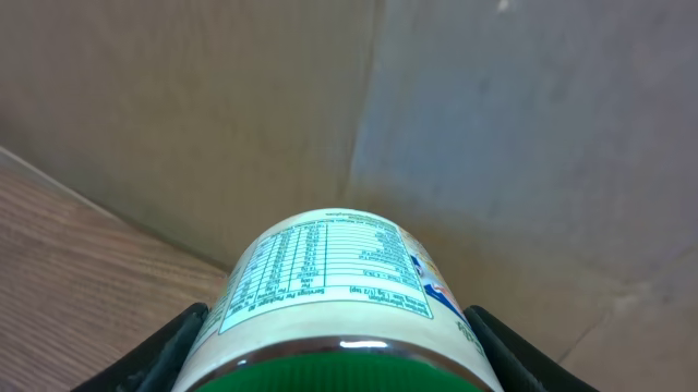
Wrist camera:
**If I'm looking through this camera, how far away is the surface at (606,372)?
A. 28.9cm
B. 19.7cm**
B. 19.7cm

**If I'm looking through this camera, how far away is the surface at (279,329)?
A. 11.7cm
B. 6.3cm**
B. 6.3cm

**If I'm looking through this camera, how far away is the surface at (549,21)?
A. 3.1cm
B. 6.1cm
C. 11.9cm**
C. 11.9cm

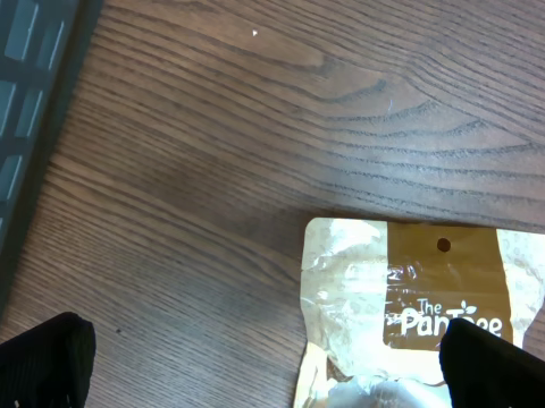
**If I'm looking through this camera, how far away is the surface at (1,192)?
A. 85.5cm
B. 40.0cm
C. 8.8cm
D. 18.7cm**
D. 18.7cm

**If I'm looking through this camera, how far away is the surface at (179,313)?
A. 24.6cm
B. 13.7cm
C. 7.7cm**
A. 24.6cm

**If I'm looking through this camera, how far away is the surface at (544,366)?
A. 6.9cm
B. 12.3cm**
A. 6.9cm

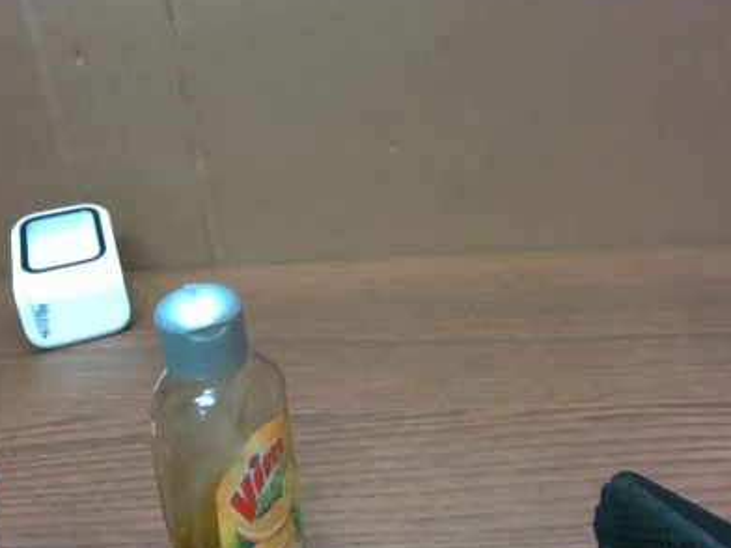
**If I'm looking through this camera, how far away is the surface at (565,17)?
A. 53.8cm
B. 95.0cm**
A. 53.8cm

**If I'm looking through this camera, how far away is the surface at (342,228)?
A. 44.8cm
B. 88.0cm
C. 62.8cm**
C. 62.8cm

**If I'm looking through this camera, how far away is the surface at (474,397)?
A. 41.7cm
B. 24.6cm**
A. 41.7cm

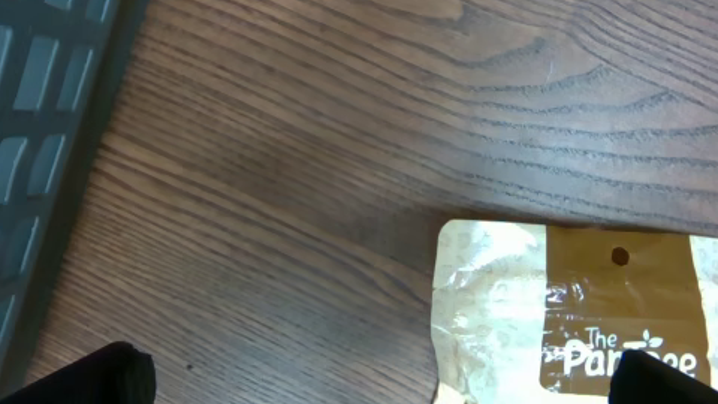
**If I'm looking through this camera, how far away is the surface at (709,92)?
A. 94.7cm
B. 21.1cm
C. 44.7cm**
B. 21.1cm

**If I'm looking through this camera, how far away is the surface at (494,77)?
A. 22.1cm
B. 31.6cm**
A. 22.1cm

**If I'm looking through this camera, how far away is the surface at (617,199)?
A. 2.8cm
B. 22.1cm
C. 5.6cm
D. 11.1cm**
B. 22.1cm

